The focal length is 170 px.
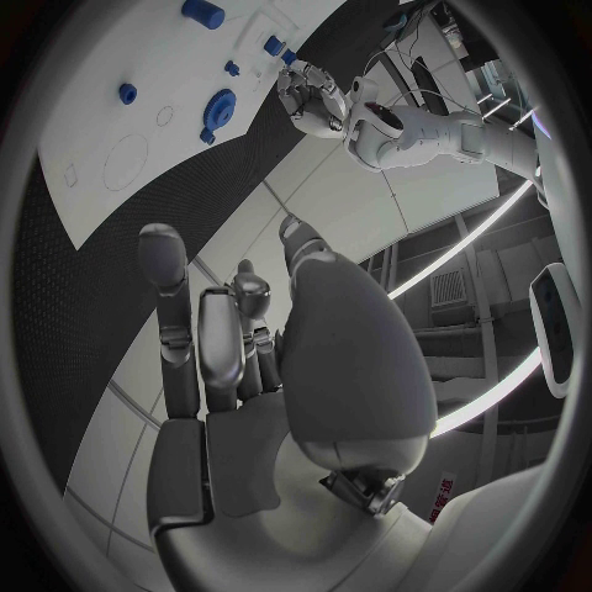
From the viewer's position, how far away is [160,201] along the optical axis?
23.8 cm

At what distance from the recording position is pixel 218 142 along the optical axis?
0.27 meters

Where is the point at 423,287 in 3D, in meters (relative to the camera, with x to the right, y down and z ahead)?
(2.452, -0.124, 2.535)

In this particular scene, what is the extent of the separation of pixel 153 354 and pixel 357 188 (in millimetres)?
2137

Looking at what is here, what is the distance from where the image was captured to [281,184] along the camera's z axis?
152.7cm

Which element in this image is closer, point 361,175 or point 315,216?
point 361,175

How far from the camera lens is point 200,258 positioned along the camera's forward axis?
1.23m

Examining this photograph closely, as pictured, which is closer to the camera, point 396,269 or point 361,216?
point 361,216

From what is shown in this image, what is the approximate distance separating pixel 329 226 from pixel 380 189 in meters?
0.61

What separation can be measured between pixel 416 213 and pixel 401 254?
10.445ft

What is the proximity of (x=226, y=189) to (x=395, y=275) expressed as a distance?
3.80 m

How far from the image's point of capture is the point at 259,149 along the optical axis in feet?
1.76

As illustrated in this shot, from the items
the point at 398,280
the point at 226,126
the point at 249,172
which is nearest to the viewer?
the point at 226,126

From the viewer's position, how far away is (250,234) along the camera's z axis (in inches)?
61.27

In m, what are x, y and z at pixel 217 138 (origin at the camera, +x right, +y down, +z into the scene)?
(-0.145, -0.247, 0.251)

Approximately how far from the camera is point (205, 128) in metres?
0.20

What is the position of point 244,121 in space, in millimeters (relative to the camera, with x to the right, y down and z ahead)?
(-103, -309, 282)

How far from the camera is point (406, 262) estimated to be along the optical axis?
12.114ft

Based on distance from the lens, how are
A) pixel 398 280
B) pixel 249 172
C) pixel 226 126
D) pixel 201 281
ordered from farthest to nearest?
pixel 398 280
pixel 201 281
pixel 249 172
pixel 226 126

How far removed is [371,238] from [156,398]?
236.6cm

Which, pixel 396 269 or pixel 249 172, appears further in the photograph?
pixel 396 269

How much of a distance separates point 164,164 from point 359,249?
5.929 feet

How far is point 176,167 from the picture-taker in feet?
0.70
